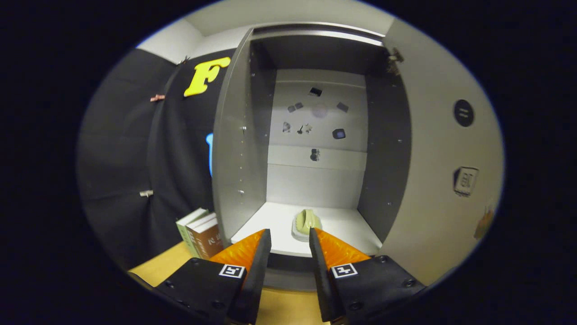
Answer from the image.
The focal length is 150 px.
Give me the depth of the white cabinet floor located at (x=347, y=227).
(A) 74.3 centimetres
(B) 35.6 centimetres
B
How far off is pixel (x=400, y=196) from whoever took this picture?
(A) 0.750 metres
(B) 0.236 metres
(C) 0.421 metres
B
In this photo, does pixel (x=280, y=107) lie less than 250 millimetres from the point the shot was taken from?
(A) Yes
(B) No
B
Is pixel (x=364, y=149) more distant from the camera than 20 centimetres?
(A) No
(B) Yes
B
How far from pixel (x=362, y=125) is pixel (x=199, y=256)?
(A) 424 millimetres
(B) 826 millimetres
B
